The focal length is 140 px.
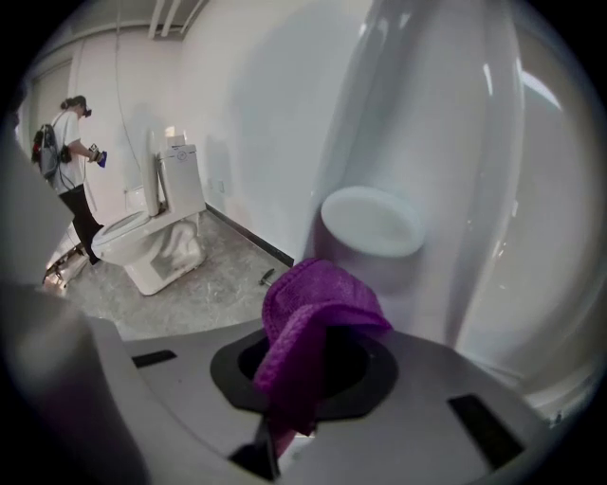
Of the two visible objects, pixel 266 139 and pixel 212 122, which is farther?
pixel 212 122

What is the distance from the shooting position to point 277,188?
659 mm

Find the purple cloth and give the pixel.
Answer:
(315, 318)

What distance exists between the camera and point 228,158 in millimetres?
817

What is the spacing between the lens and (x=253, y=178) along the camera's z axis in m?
0.737

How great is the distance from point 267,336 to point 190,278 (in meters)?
0.986

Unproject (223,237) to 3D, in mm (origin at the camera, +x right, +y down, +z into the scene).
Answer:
(-691, -49, 1091)

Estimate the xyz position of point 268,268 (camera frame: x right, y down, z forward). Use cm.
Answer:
(-23.4, 15.8, 86.6)

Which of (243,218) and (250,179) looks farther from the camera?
(243,218)

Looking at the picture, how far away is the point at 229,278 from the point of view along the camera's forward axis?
2.562ft

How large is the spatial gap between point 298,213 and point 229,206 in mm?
741

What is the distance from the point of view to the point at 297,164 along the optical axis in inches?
20.77

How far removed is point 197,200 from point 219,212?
2.352 feet

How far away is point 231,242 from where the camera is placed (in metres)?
1.052

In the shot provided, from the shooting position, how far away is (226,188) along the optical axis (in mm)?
993

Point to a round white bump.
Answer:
[372, 219]

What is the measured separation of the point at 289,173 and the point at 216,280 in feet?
2.354

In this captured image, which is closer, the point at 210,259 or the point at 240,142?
the point at 240,142

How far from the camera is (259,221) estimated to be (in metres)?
0.875
